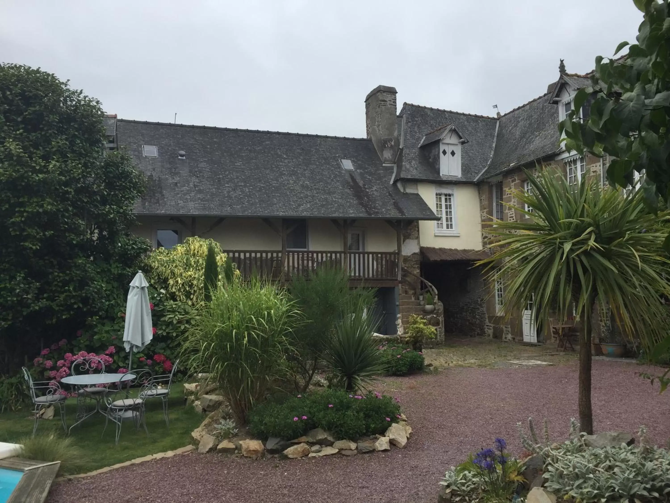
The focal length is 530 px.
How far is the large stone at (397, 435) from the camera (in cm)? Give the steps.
Edge pixels: (387, 429), (407, 441)
Actual span ≈ 28.2 cm
Span in the image = sqrt((407 - 387)^2 + (441 - 429)^2) = 23 px
Distance = focal length * actual span / span in the image = 530 * 28.2 / 23 = 649.8 cm
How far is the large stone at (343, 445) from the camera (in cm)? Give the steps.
Edge pixels: (332, 444), (357, 445)
Actual span ≈ 27.9 cm
Span in the image = sqrt((357 - 332)^2 + (445 - 444)^2) = 25 px
Distance = focal length * actual span / span in the image = 530 * 27.9 / 25 = 591.5 cm
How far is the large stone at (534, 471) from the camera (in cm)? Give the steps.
Edge pixels: (533, 455), (529, 489)
Actual span ≈ 28.1 cm
Span in the image = sqrt((533 - 529)^2 + (489 - 455)^2) = 34 px
Distance = focal length * actual span / span in the image = 530 * 28.1 / 34 = 438.0 cm
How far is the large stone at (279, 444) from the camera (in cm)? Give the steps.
Edge pixels: (265, 444), (290, 444)
Actual span ≈ 29.1 cm
Span in the image = 290 - 265 = 25 px
Distance = focal length * actual span / span in the image = 530 * 29.1 / 25 = 616.9 cm
